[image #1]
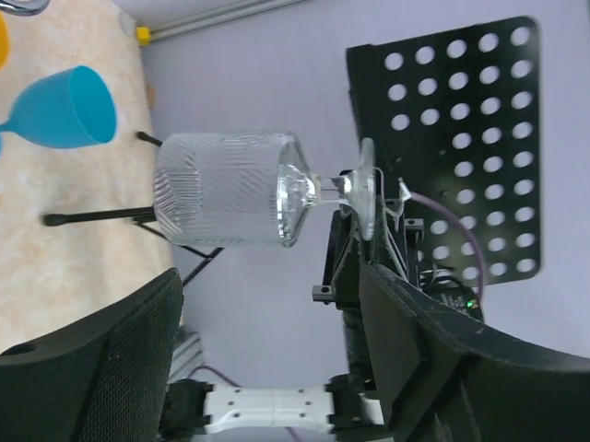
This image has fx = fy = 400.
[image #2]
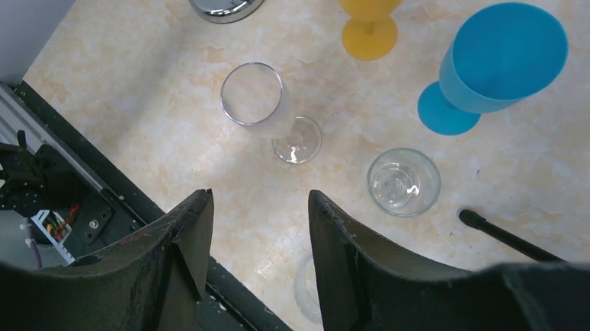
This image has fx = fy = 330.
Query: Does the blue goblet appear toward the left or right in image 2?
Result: Right.
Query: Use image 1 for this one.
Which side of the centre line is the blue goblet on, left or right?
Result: Left.
